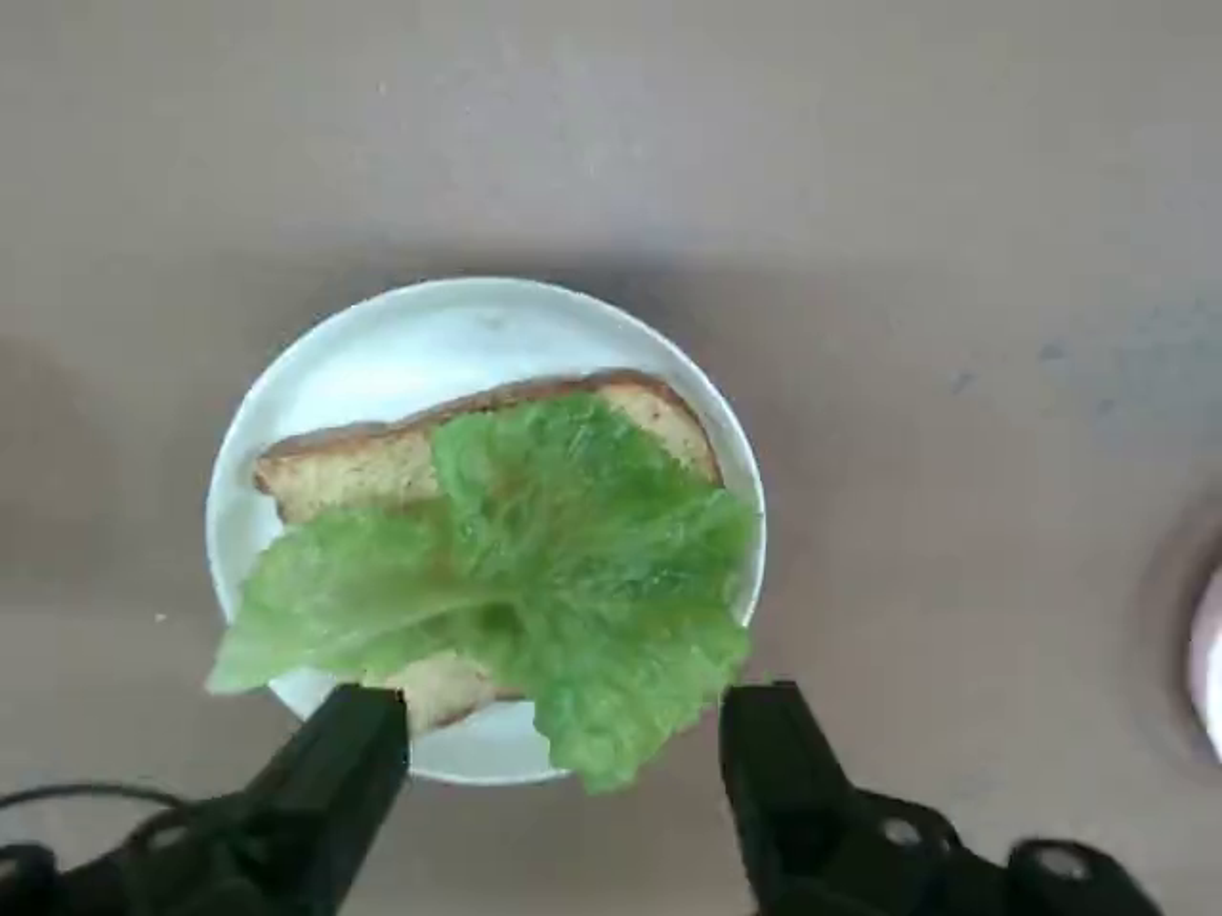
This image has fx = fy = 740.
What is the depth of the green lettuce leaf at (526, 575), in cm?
24.1
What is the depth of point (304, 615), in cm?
21.6
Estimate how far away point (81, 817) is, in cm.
29.2
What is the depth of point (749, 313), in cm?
25.0
